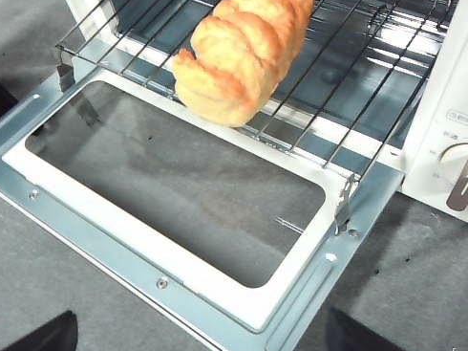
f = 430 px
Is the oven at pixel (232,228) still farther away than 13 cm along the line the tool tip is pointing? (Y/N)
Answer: Y
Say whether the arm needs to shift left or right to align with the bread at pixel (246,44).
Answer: right
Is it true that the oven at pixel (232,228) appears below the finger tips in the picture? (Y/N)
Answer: N
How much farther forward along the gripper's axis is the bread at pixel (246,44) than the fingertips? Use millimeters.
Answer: about 156 mm
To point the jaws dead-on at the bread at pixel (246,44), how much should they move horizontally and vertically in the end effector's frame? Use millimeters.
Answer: right 25 mm / up 76 mm
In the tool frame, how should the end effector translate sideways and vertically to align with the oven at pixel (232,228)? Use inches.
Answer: right 1.0 in / down 2.1 in
